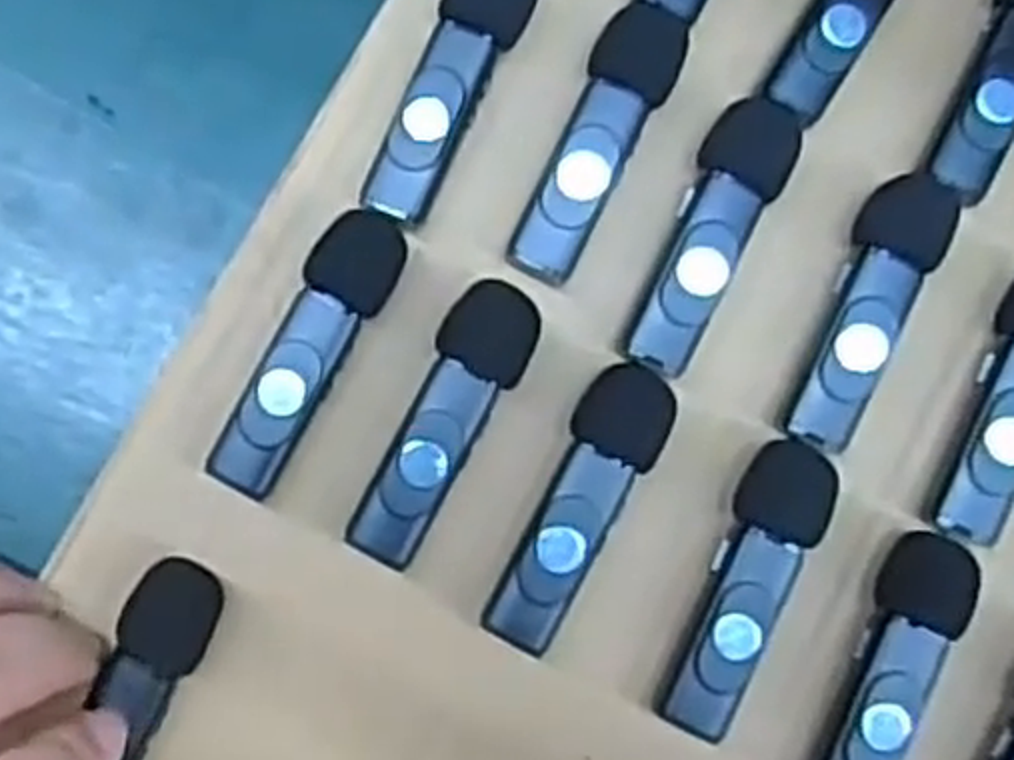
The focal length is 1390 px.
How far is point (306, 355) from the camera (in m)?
0.294
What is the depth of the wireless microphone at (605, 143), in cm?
31.0
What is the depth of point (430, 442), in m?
0.293
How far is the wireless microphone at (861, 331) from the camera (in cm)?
30.8
